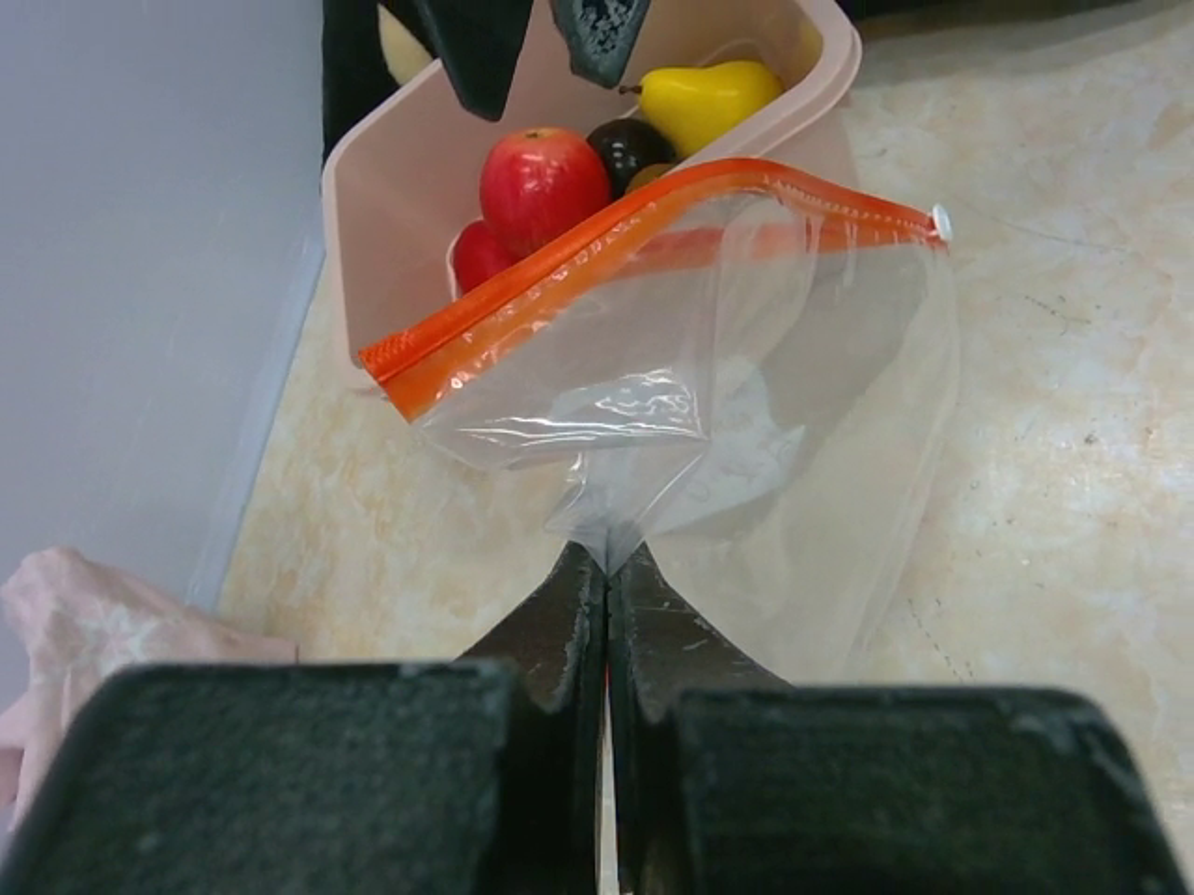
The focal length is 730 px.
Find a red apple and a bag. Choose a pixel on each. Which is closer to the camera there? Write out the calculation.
Red apple: at (545, 178), depth ~ 41.5 cm
Bag: at (657, 368), depth ~ 13.8 cm
Depths: 13.8 < 41.5
Closer: bag
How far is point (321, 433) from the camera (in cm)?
61.4
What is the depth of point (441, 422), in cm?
11.8
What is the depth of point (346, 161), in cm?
46.5
